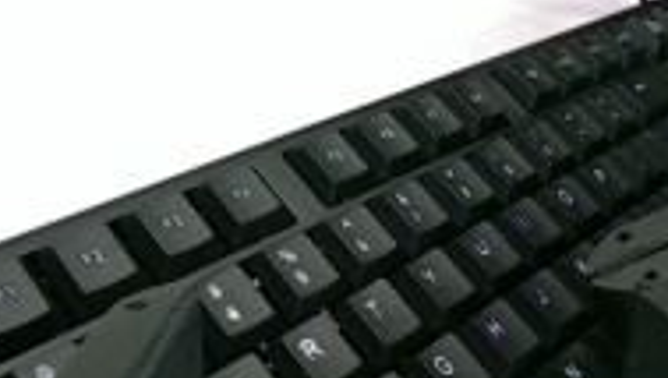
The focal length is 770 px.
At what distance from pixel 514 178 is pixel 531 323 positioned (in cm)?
4.5

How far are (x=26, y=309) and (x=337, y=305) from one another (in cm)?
6.4

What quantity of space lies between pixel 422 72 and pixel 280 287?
0.422 feet

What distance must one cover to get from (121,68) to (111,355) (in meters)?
0.160

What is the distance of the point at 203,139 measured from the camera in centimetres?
21.9

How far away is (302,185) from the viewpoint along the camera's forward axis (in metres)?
0.191

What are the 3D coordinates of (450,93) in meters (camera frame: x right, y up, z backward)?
(0.034, 0.027, -0.228)

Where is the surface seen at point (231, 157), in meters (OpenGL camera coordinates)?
(-0.025, 0.007, -0.189)

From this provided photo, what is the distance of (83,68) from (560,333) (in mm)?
148

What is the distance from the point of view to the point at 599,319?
0.624 ft

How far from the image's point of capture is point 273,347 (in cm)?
15.7

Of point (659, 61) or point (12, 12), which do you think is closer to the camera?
point (12, 12)

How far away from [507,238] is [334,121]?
0.055 m

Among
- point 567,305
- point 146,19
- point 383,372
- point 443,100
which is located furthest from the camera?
point 146,19

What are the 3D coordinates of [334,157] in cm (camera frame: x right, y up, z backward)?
(0.0, 0.8, -19.5)

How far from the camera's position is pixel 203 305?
0.511 ft

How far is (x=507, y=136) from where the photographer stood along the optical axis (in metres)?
0.225

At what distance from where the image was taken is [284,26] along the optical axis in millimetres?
264

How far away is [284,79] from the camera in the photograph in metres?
0.246

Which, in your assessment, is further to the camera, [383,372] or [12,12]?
[12,12]

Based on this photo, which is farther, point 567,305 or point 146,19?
point 146,19

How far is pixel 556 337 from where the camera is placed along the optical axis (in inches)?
7.15

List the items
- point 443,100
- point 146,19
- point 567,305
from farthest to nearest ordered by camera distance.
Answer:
point 146,19 > point 443,100 > point 567,305
